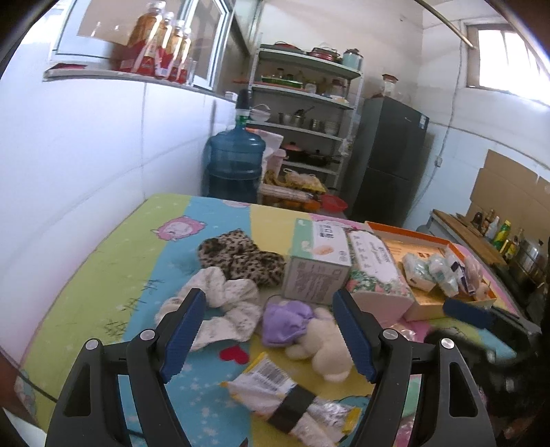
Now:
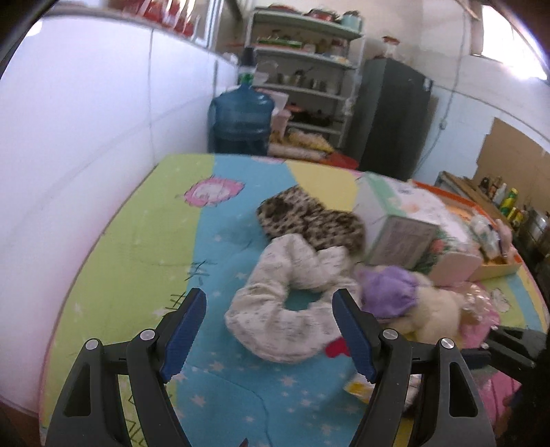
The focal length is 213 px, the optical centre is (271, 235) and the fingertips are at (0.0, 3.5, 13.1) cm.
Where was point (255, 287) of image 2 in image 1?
[177, 299]
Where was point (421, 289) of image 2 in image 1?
[315, 321]
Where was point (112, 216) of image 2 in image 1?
[102, 239]
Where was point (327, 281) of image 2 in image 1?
[224, 302]
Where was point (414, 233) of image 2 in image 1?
[323, 273]
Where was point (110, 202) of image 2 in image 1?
[102, 229]
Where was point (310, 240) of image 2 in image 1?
[232, 273]
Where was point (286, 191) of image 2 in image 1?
[228, 233]
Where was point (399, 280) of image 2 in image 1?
[294, 312]
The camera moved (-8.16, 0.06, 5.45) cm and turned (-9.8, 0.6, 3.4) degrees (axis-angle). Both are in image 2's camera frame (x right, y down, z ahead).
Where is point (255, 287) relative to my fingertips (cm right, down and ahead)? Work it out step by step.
Match in image 1: (177, 299)
Lens distortion: too large to triangulate
Estimated depth: about 14.1 cm
Right of the camera: about -1.0 cm
Down from the camera: about 3.6 cm
Offset = (right, down, depth) - fingertips = (-1.0, 3.6, 14.1) - (0.0, 3.5, 13.1) = (-1.0, 0.1, 1.0) cm
Would closing now pinch that exact spot? maybe
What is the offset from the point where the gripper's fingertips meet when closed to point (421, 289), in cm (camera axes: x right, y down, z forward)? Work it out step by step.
Match in image 1: (315, 321)
Lens distortion: too large to triangulate
Estimated depth: about 14.0 cm
Right of the camera: about 12.5 cm
Down from the camera: about 4.5 cm
Offset = (right, down, depth) - fingertips = (12.5, 4.5, 14.0) - (0.0, 3.5, 13.1) = (12.5, 1.0, 0.9) cm
Would closing now pinch that exact spot? no
